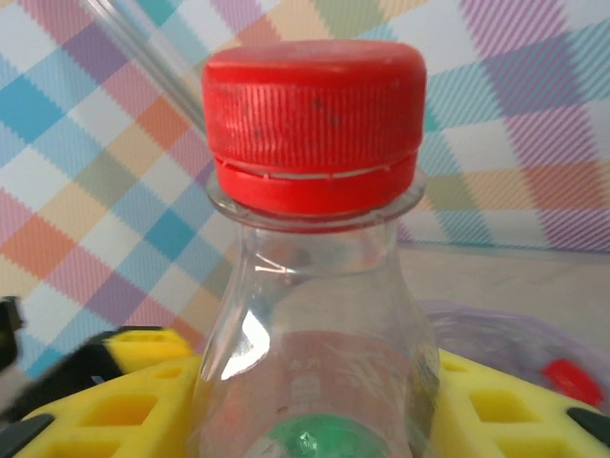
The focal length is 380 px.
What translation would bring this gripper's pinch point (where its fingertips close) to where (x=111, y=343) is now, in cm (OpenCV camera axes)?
(-13.4, 4.4, 16.8)

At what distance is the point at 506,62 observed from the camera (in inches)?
16.95

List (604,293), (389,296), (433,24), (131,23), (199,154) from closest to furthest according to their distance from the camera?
1. (389,296)
2. (433,24)
3. (604,293)
4. (131,23)
5. (199,154)

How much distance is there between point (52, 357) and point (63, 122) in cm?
44.0

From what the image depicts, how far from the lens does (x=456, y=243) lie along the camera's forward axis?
74.1 cm

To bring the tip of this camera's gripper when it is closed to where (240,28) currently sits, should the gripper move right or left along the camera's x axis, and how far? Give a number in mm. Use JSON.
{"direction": "left", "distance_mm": 99}

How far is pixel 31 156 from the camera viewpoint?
667 millimetres

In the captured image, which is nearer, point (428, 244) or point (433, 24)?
point (433, 24)

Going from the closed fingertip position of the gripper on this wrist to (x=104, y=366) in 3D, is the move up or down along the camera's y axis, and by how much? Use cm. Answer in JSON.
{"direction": "down", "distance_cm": 6.2}

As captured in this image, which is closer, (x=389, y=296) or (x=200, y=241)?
(x=389, y=296)

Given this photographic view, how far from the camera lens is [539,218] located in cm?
58.3

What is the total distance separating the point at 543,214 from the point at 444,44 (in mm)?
308

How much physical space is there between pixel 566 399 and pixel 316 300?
0.048 meters

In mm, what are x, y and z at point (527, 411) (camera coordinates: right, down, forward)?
(39, 31, 64)

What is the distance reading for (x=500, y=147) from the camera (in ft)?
1.717

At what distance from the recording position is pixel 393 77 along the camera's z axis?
0.170 feet

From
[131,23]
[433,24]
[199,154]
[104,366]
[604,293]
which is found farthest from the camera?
[199,154]

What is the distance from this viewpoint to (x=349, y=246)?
0.062 meters

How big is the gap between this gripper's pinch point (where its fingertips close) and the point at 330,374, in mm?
36

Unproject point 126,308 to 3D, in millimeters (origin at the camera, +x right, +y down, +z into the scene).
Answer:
(-363, 163, 776)

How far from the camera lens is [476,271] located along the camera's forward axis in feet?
2.156

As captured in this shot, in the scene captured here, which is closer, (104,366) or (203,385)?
(203,385)

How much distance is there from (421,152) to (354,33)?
0.700 feet

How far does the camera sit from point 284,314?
0.204 ft

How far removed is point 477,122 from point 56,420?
1.841ft

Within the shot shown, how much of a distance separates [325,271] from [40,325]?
2.631 ft

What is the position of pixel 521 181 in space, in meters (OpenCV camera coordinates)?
(0.327, -0.072, 0.548)
